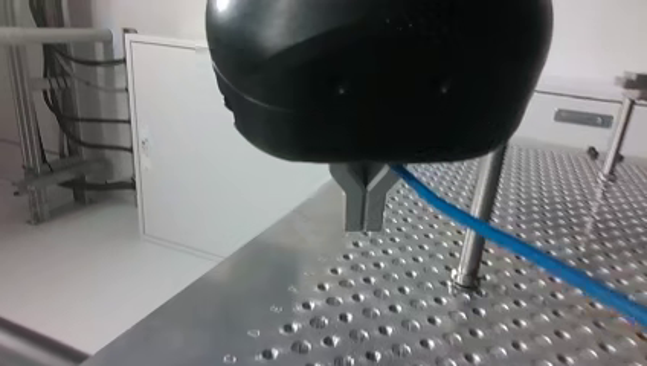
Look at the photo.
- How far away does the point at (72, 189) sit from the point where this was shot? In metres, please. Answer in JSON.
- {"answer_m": 1.900}
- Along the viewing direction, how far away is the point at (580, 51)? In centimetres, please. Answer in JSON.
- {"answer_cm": 107.1}
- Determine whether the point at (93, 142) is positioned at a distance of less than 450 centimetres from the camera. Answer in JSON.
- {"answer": true}
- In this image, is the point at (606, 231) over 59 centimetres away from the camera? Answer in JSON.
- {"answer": false}
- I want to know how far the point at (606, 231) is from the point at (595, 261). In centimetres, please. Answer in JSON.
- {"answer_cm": 7.0}
